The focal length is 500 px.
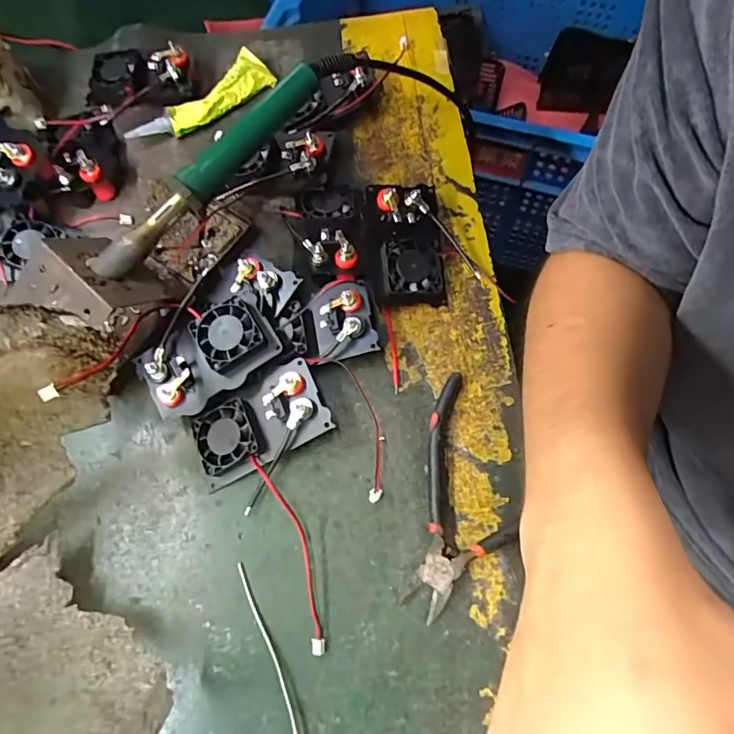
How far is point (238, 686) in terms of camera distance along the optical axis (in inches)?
11.57

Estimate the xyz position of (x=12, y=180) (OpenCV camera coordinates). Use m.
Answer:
(-0.256, -0.135, 0.362)

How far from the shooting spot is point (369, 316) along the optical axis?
1.133 feet

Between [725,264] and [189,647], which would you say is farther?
[189,647]

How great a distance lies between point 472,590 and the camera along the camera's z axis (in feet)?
1.00

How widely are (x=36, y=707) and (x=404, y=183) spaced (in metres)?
0.40

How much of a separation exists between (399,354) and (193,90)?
0.28 m

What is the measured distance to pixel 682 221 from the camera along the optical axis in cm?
25.7

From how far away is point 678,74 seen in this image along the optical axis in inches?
8.87

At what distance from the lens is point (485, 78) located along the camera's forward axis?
0.78 metres

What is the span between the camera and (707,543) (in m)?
0.35

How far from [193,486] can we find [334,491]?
0.09m

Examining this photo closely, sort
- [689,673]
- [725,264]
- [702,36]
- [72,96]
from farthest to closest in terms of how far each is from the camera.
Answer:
[72,96]
[725,264]
[702,36]
[689,673]

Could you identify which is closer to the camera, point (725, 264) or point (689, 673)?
point (689, 673)

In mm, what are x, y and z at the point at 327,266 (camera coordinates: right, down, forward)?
(-28, -71, 357)

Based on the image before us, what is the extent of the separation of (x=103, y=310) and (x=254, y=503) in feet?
0.49

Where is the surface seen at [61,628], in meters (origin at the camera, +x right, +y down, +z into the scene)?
(-0.171, 0.147, 0.281)

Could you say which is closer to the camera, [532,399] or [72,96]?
[532,399]

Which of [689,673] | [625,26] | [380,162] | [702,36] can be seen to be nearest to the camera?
[689,673]

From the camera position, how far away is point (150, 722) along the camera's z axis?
0.25 metres

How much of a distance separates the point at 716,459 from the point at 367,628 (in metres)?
0.23

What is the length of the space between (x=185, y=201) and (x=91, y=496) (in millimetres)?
204

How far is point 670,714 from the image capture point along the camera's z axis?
5.01 inches
